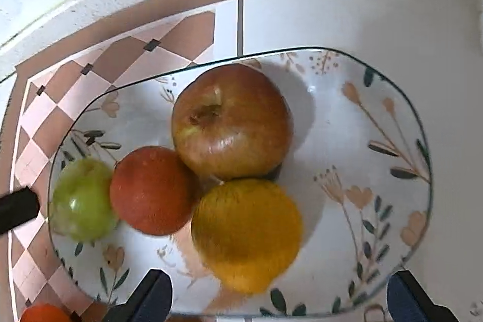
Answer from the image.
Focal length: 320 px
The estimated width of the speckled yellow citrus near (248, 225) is 5.2 centimeters.
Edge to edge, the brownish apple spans 6.1 centimeters.
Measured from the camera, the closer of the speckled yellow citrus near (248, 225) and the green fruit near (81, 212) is the speckled yellow citrus.
